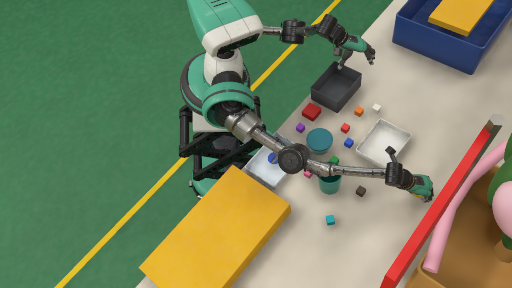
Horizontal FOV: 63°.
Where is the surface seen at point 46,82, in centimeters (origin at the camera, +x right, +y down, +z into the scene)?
(-163.8, -48.1, 327.2)

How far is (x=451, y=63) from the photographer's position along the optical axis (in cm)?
176.8

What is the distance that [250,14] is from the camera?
1.431m

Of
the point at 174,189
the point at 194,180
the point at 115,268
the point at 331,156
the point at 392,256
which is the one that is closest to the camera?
the point at 392,256

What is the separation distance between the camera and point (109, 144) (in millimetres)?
2857

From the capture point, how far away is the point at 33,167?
2850 millimetres

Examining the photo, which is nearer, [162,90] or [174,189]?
[174,189]

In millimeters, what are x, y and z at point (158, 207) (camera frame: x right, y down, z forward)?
(-593, 386, 2546)

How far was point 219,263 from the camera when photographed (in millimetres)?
1415

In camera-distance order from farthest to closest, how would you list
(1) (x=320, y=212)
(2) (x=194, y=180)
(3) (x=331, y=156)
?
1. (2) (x=194, y=180)
2. (3) (x=331, y=156)
3. (1) (x=320, y=212)

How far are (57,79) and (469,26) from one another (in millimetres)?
2878

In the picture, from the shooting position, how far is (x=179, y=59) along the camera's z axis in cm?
319.0

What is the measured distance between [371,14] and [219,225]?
230.6 centimetres

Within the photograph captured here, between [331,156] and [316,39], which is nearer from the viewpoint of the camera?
[331,156]

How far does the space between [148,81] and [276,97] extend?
0.986m

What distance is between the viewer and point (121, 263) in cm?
239.2

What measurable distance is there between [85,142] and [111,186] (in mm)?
441

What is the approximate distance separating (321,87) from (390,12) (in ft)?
1.834

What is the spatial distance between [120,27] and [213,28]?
240.9cm

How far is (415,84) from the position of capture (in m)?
1.770

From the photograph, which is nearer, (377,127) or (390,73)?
(377,127)

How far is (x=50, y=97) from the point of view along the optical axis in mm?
3179

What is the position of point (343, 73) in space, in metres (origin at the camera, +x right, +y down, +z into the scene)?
(0.381, -0.307, 1.822)
